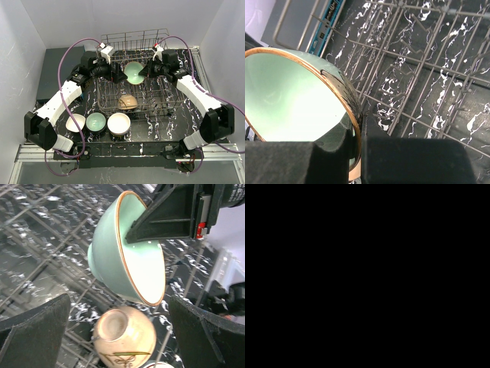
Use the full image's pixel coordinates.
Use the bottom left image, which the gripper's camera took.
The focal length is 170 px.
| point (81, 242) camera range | 44.2 cm |
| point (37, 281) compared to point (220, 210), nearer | point (37, 281) |
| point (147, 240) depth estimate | 21.7 cm |
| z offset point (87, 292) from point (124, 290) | 25.6 cm |
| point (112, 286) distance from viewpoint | 15.7 cm |
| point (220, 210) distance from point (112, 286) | 63.8 cm |
